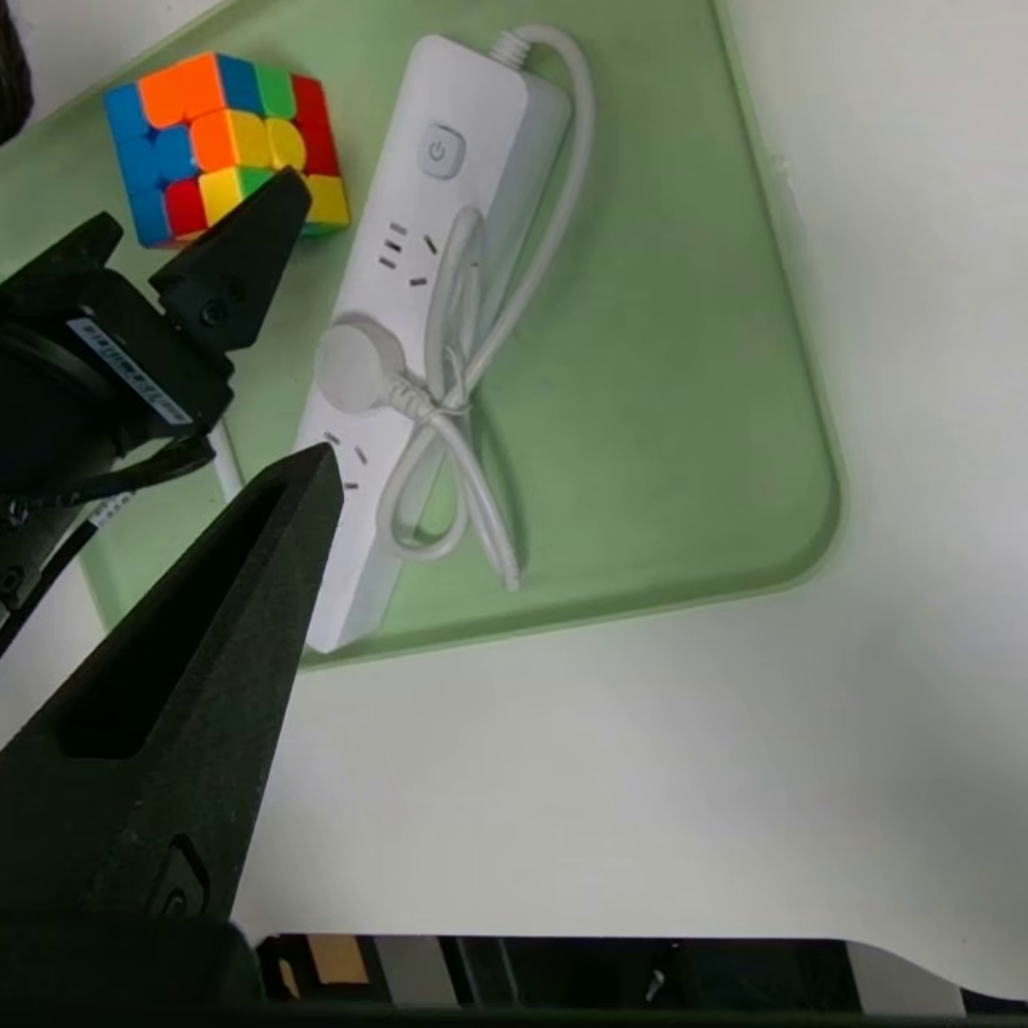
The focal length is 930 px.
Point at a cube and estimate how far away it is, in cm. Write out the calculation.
Position in the image: (219, 123)
Edges: (121, 174), (332, 128)
Span in pixels = √((332 - 121)² + (174 - 128)²) = 216 px
True span ≈ 7.8 cm
Distance = focal length · true span / span in pixels = 930 · 7.8 / 216 = 33.6 cm
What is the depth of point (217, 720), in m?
0.083
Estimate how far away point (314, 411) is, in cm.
36.0
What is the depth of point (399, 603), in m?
0.402
